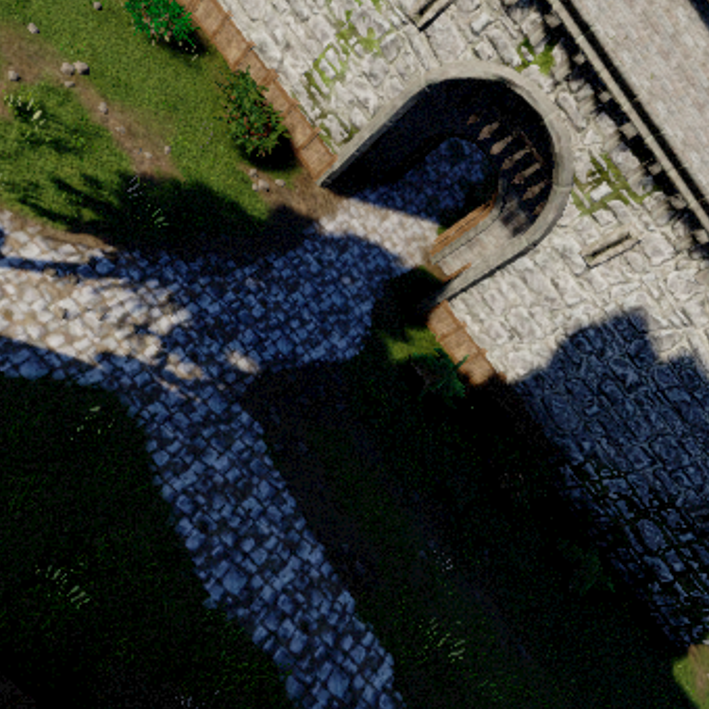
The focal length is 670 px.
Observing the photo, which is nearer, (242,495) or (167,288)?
(242,495)

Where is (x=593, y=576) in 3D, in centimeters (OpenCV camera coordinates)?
(711, 667, 2007)

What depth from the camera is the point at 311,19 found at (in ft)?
59.7

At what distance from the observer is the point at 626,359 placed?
18.7 metres

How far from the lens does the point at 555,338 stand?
19.4m

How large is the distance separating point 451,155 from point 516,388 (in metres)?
10.2

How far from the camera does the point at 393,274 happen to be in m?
21.1

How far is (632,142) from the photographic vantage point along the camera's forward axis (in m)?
15.9

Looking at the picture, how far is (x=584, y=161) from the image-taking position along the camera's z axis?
16.6m

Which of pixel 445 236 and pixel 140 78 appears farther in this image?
pixel 445 236

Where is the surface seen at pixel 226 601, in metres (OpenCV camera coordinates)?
(-2.45, 4.70, 12.43)

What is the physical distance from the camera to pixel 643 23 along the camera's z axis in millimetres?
14294

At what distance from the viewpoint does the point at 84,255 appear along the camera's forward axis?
46.6ft

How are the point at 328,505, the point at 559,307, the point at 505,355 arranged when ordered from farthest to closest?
the point at 505,355 → the point at 559,307 → the point at 328,505

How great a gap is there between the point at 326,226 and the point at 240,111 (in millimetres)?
3970

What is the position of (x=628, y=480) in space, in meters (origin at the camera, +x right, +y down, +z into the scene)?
(8.31, 3.87, 20.55)

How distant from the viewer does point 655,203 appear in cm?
1633

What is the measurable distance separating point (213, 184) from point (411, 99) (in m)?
5.65

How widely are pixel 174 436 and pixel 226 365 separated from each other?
94.1 inches

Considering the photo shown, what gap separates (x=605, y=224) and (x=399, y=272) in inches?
255

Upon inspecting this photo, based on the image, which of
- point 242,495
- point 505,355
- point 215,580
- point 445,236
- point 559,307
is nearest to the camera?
point 215,580

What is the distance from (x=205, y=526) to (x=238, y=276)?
21.6ft
